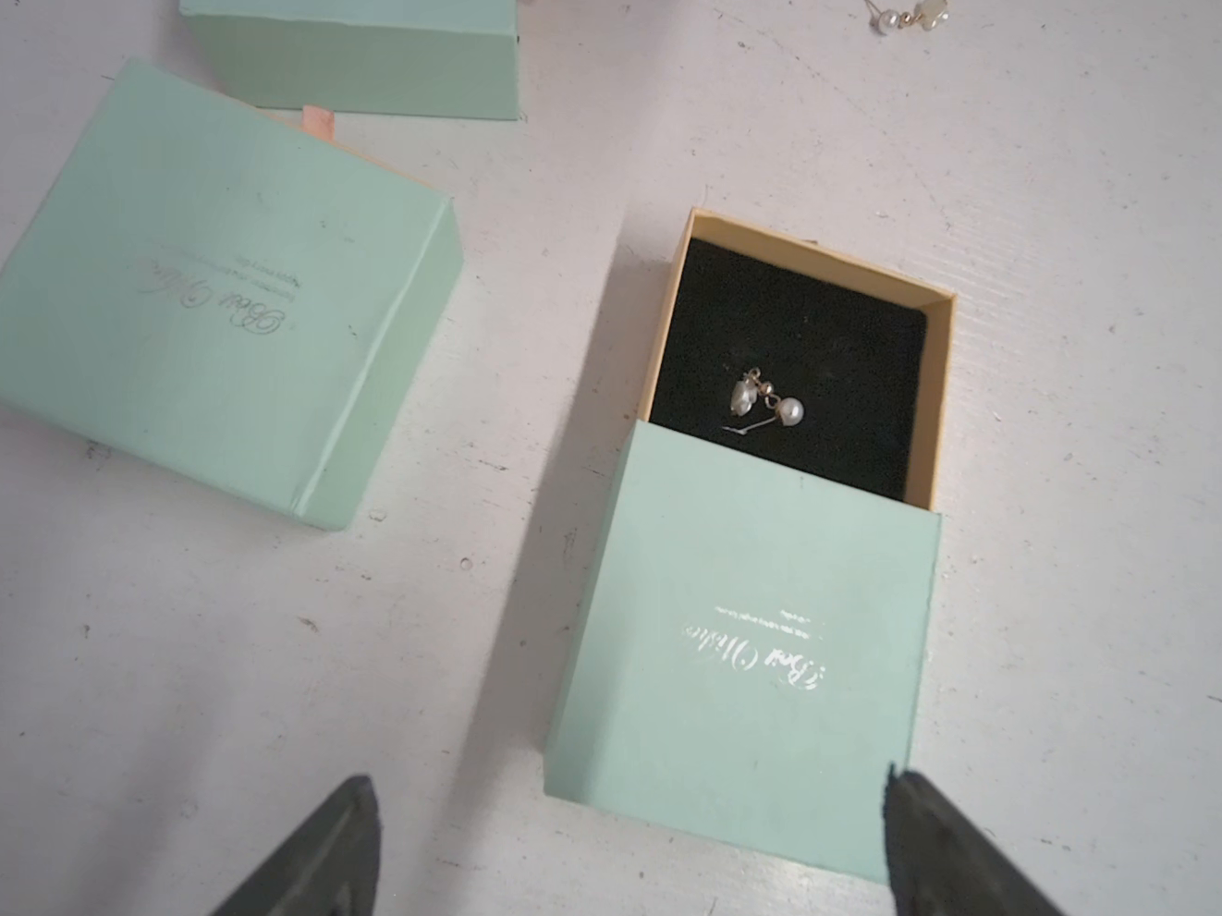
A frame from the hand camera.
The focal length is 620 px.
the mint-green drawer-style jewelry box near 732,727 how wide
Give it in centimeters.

9.0

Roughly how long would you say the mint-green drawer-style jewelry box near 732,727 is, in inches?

6.3

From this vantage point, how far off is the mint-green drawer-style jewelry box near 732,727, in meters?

0.158

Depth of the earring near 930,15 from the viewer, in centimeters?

24.4

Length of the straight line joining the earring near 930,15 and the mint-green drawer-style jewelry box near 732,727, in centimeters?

25.8

